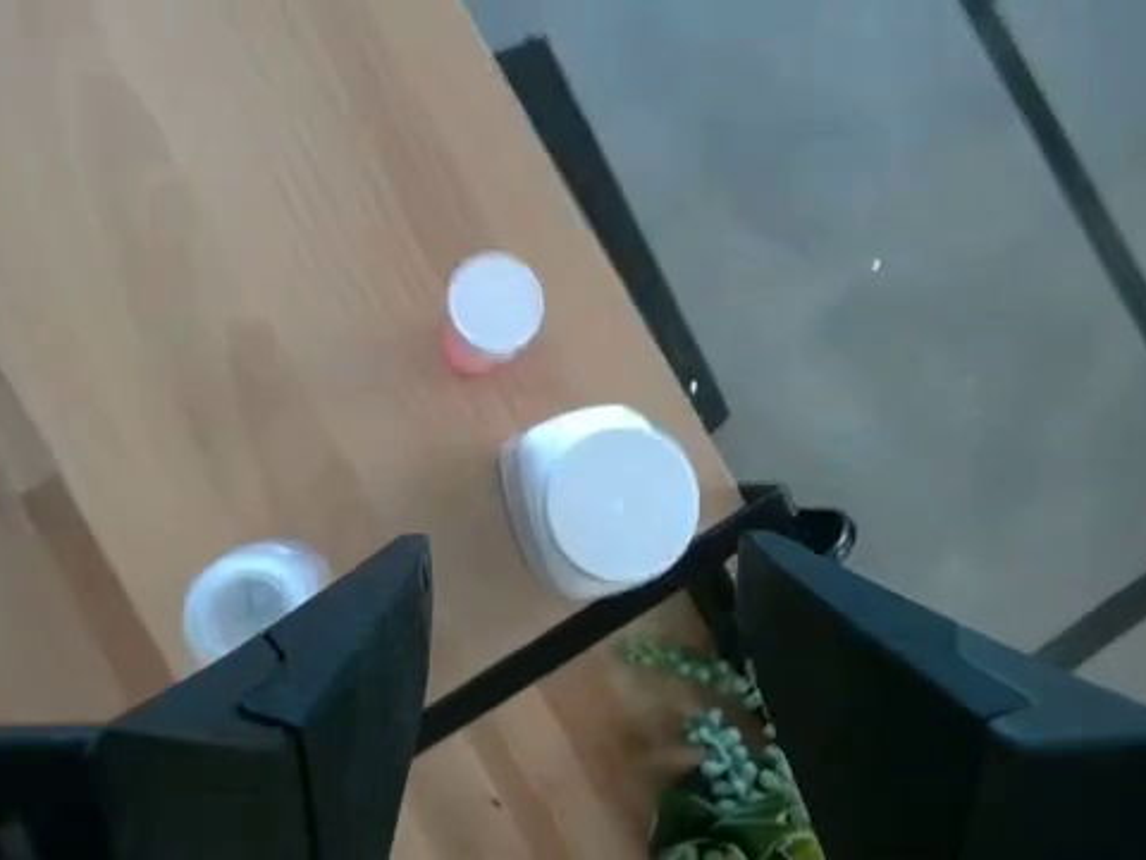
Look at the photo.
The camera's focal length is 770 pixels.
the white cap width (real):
3 cm
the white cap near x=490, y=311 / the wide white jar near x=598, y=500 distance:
6 cm
